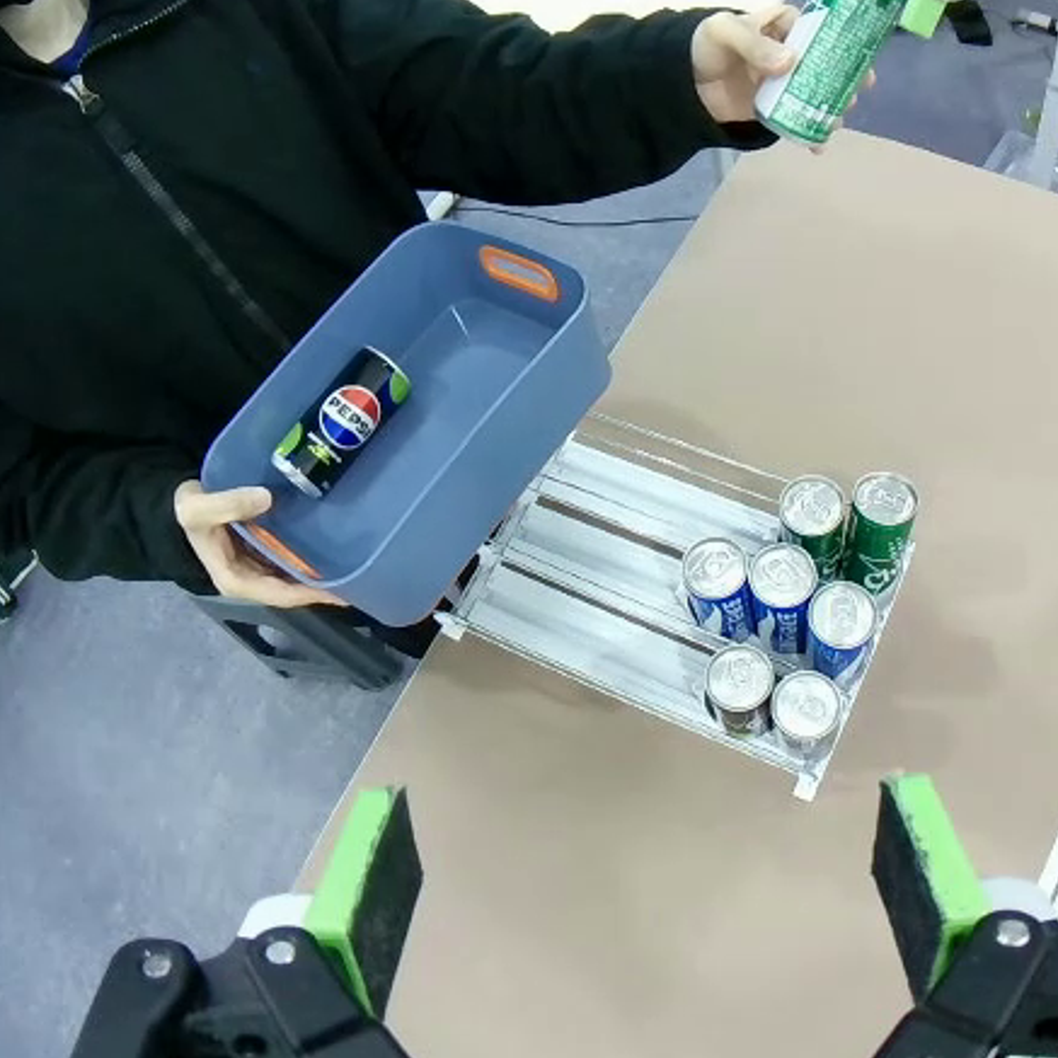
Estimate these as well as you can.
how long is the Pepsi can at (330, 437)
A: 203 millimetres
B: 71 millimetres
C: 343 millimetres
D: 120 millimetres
D

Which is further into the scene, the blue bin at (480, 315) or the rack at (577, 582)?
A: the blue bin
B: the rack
B

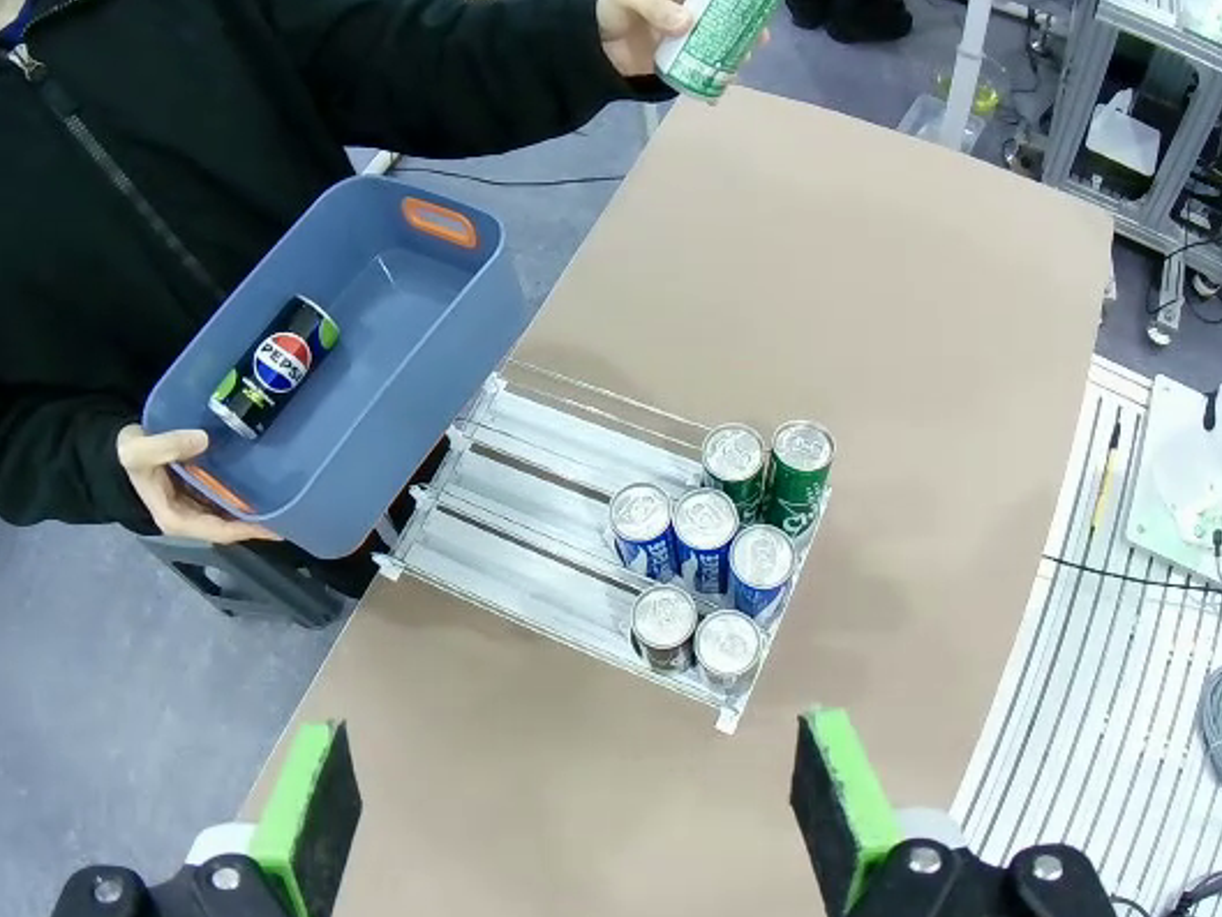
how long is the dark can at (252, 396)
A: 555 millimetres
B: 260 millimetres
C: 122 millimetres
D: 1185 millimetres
C

